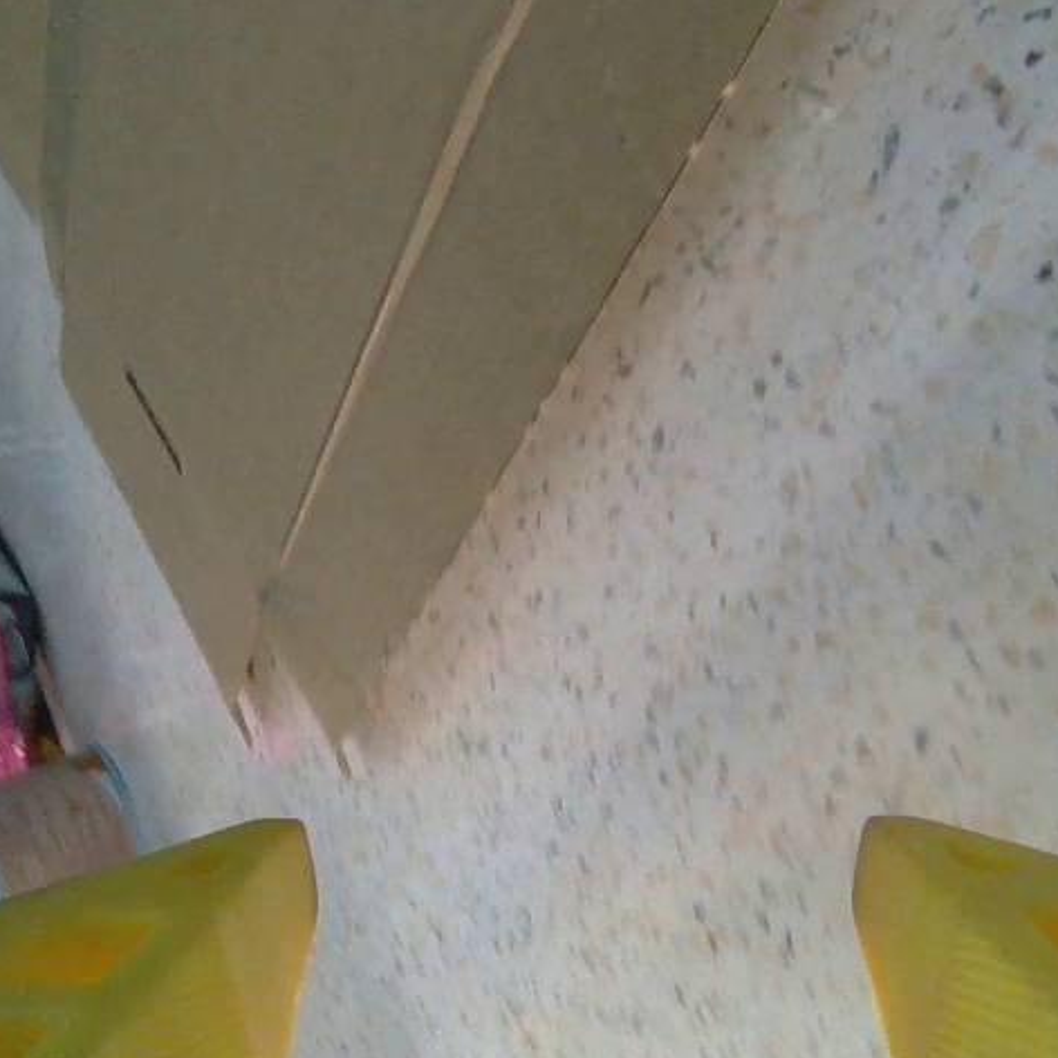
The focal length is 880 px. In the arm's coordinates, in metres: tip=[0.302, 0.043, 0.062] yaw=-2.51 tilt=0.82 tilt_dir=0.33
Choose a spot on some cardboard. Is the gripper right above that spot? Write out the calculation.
Cardboard: at (346, 220)
Spot straight below the gripper: (834, 712)
Offset right in the picture ≈ -0.089 m
Offset up in the picture ≈ 0.074 m
Picture right, in the arm's axes = (cos(yaw), sin(yaw)) = (cos(-2.51), sin(-2.51)) = (-0.807, -0.590)
Picture up, in the arm's axes = (-sin(yaw), cos(yaw)) = (0.590, -0.807)
Move = offset right × picture right + offset up × picture up = -0.089 × (-0.807, -0.590) + 0.074 × (0.590, -0.807) = (0.115, -0.007) m
New position = tip + move = (0.302, 0.043) + (0.115, -0.007) = (0.417, 0.036) m
Length of the move = √(0.115² + (-0.007)²) = 0.115 m
Lined up (within 0.02 m)? 0.115 ≥ 0.02, so no
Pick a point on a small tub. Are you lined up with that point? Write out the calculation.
Small tub: at (57, 821)
Spot straight below the gripper: (834, 712)
Offset right in the picture ≈ -0.364 m
Offset up in the picture ≈ -0.162 m
Picture right, in the arm's axes = (cos(yaw), sin(yaw)) = (cos(-2.51), sin(-2.51)) = (-0.807, -0.590)
Picture up, in the arm's axes = (-sin(yaw), cos(yaw)) = (0.590, -0.807)
Move = offset right × picture right + offset up × picture up = -0.364 × (-0.807, -0.590) + (-0.162) × (0.590, -0.807) = (0.198, 0.345) m
New position = tip + move = (0.302, 0.043) + (0.198, 0.345) = (0.500, 0.388) m
Length of the move = √(0.198² + 0.345²) = 0.398 m
Lined up (within 0.02 m)? 0.398 ≥ 0.02, so no
